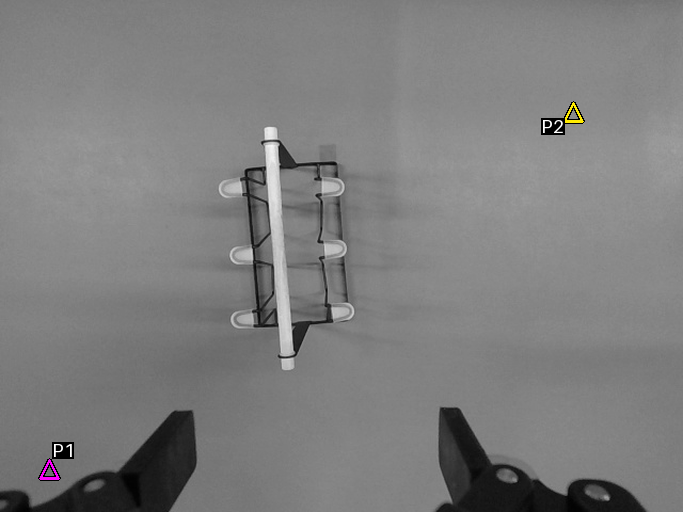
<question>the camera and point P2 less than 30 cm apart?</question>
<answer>Nope.</answer>
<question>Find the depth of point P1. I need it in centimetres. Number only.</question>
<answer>63.1</answer>
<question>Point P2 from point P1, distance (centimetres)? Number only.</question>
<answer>94.5</answer>
